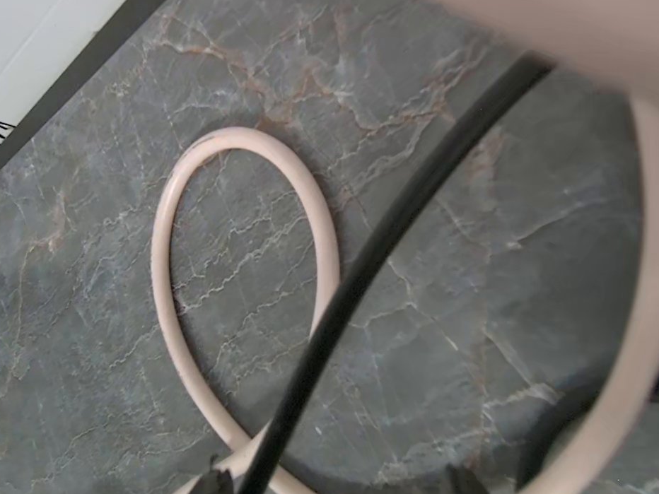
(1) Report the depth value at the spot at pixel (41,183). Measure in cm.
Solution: 27.0 cm
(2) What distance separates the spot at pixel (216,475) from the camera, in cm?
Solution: 8.9 cm
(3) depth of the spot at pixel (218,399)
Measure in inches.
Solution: 7.6 in
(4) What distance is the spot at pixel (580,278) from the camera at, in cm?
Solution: 11.2 cm
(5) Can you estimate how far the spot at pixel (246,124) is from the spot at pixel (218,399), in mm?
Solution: 101 mm
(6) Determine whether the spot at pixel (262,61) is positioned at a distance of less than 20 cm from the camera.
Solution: yes
